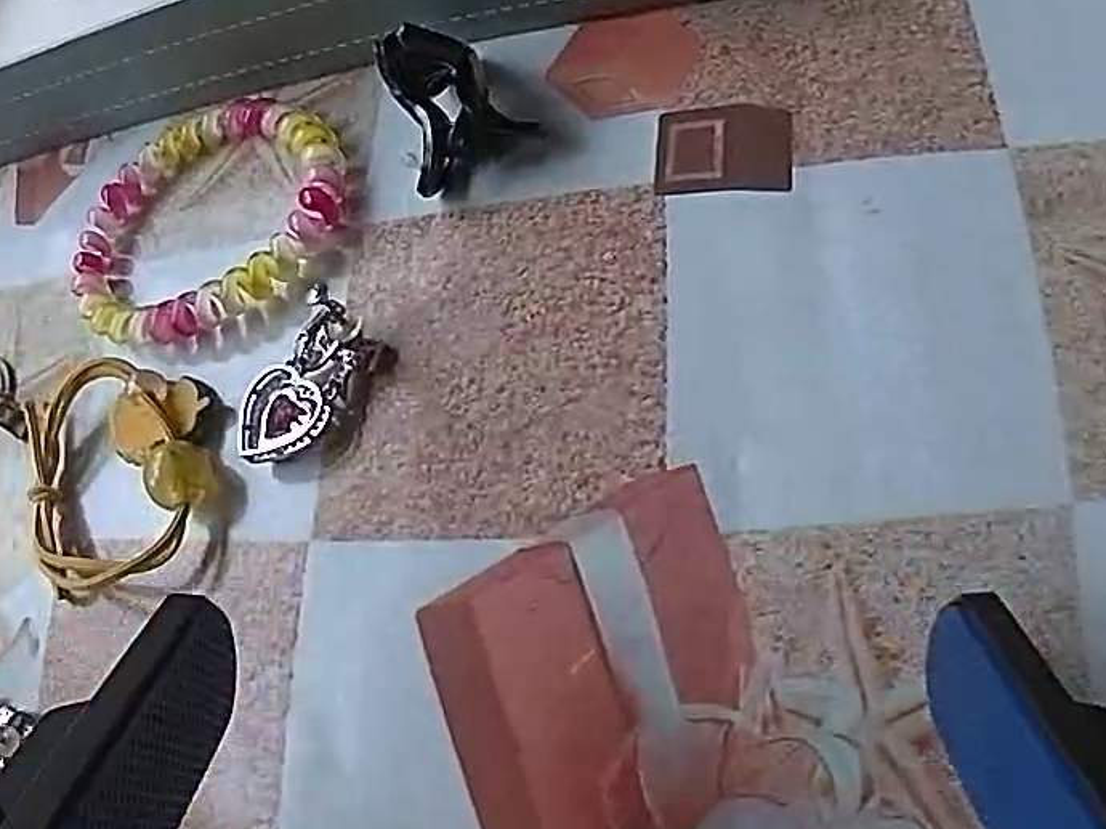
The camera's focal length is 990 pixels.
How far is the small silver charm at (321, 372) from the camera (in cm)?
18.4
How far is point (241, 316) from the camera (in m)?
0.196
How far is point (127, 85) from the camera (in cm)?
22.1
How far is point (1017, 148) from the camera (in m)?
0.163
